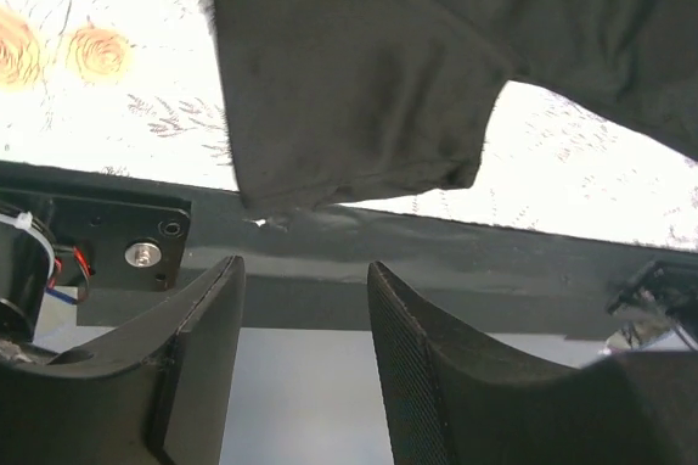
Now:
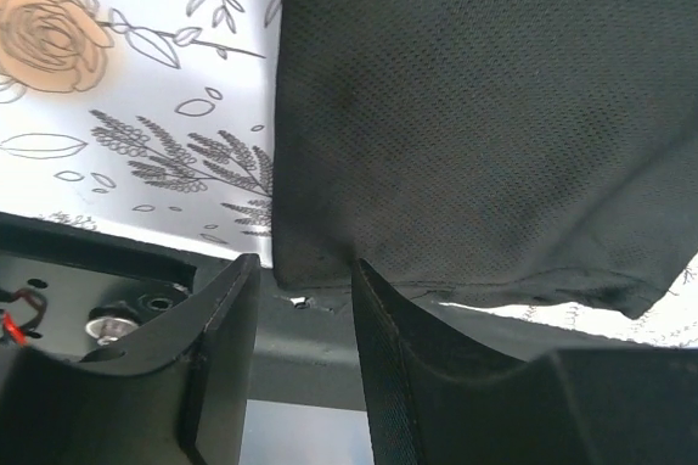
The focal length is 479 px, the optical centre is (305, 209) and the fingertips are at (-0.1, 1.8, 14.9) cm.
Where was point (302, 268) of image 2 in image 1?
[255, 183]
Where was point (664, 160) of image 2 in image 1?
[434, 73]
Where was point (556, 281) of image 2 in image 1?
[415, 173]
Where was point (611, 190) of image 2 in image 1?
[415, 98]
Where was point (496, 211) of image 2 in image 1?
[356, 124]
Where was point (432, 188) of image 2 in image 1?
[315, 115]
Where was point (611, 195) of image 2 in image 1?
[418, 102]
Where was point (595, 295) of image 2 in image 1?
[445, 180]
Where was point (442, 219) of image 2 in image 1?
[327, 136]
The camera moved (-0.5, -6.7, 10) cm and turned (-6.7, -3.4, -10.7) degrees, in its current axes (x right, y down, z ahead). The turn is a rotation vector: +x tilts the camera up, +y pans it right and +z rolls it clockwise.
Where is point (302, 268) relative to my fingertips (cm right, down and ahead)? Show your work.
Match in image 1: (255, 183)
Lens distortion: small
With the camera's turn undone = (255, 183) rotated by (6.7, 3.4, 10.7) degrees = (294, 120)
Disparity in y = 120 - 268 = -148 px
Pixels from centre = 120 - 209 = -89 px
Depth = (focal length * move down - pixels from centre * move ahead) / disparity = (479 * (-6.7) - (-89) * 10) / (-148) = (-3209.3 - (-890)) / (-148) = -2319.3 / (-148) = 15.7 cm
Right of the camera = (x - centre x) * depth / focal length = (302 - 305) * 15.7 / 479 = -0.1 cm
Down from the camera = (y - centre y) * depth / focal length = (268 - 209) * 15.7 / 479 = 1.9 cm
From the fingertips = (right, down, depth) - fingertips = (-0.1, 1.9, 15.7) - (-0.1, 1.8, 14.9) = (0.0, 0.1, 0.8) cm
Between the fingers? yes
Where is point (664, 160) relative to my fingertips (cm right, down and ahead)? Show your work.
Match in image 1: (434, 73)
Lens distortion: small
With the camera's turn undone = (434, 73) rotated by (6.7, 3.4, 10.7) degrees = (501, 38)
Disparity in x = 501 - 664 = -163 px
Pixels from centre = 501 - 305 = 196 px
Depth = (focal length * move right - pixels from centre * move ahead) / disparity = (479 * (-0.5) - 196 * 10) / (-163) = (-239.5 - 1960) / (-163) = -2199.5 / (-163) = 13.5 cm
Right of the camera ~ 10.3 cm
Down from the camera ~ -1.4 cm
From the fingertips = (right, down, depth) - fingertips = (10.3, -1.4, 13.5) - (-0.1, 1.8, 14.9) = (10.4, -3.2, -1.4) cm
Between the fingers? no
